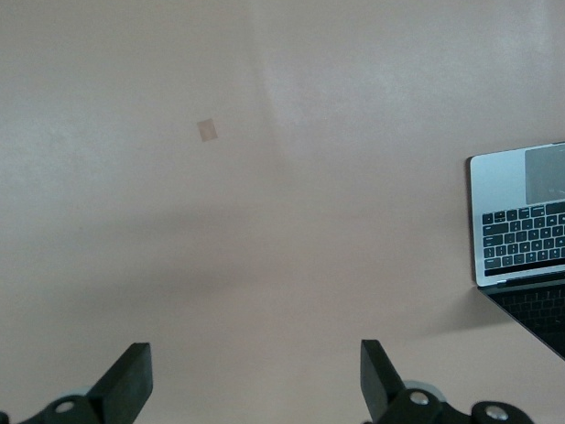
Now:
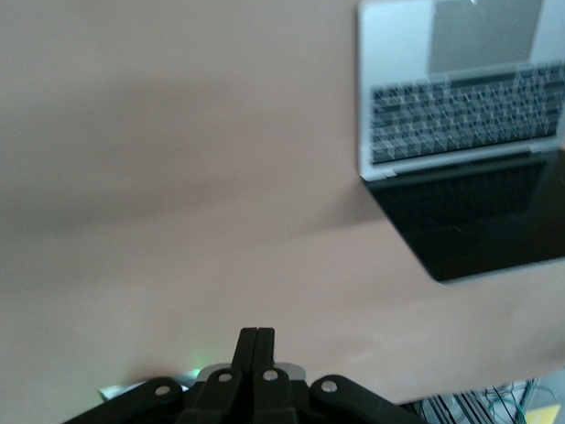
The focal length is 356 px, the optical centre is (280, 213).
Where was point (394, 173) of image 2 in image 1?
[504, 279]
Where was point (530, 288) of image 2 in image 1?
out of view
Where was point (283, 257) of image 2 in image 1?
[408, 356]
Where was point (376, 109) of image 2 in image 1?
[488, 231]
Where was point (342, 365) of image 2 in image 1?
out of view
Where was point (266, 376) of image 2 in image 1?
on the gripper
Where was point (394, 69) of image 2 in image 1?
[500, 200]
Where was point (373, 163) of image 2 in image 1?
[485, 271]
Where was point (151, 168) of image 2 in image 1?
[309, 274]
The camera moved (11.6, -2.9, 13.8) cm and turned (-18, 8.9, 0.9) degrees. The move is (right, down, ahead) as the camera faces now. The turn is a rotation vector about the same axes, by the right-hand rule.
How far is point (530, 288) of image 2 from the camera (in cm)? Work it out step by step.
Same point in image 1: out of view, so can't triangulate
Depth by eye ≈ 66.6 cm
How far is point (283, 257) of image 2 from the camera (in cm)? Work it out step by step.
Same point in image 1: (408, 356)
Lens distortion: small
With the camera's turn undone = (408, 356) rotated by (18, -8.9, -0.9) degrees = (343, 233)
Parallax in x = 343 − 283 = 60 px
Pixels from centre = 343 − 280 = 63 px
Depth = (focal length × move right − pixels from centre × move ahead) / parallax = (356 × 11.6 − 63 × 13.8) / 60 = (4129.6 − 869.4) / 60 = 3260.2 / 60 = 54.3 cm
